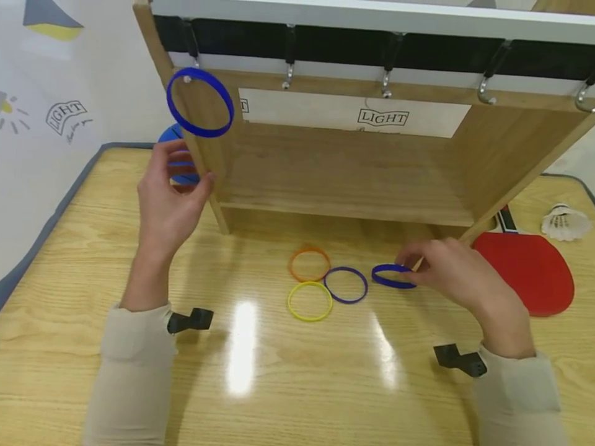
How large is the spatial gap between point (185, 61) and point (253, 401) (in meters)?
0.431

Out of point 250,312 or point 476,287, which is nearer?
point 476,287

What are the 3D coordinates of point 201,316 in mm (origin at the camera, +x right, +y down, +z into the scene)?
(-118, 128, 382)

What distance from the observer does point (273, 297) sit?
47.6 cm

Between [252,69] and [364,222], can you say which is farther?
[364,222]

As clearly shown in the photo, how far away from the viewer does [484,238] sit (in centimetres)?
53.6

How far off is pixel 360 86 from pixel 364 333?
1.176ft

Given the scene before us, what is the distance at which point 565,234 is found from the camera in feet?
1.807

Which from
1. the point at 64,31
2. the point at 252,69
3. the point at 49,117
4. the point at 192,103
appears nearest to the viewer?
the point at 252,69

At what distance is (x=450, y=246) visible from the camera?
0.367 m

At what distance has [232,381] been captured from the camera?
409 mm

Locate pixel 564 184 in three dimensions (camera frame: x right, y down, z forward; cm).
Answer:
(54.1, -8.7, 62.9)

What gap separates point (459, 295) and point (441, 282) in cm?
2.6

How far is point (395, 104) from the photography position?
0.548m

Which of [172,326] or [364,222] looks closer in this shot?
[172,326]

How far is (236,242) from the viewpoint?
536 mm

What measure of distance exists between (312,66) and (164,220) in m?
0.222

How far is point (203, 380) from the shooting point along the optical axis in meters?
0.411

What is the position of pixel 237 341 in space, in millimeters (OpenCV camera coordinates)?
(-84, 186, 438)

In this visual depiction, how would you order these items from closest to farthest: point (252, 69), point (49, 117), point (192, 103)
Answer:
1. point (252, 69)
2. point (192, 103)
3. point (49, 117)

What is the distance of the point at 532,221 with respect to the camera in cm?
56.1

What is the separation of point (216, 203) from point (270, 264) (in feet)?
0.464

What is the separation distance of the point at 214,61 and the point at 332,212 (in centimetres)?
25.6
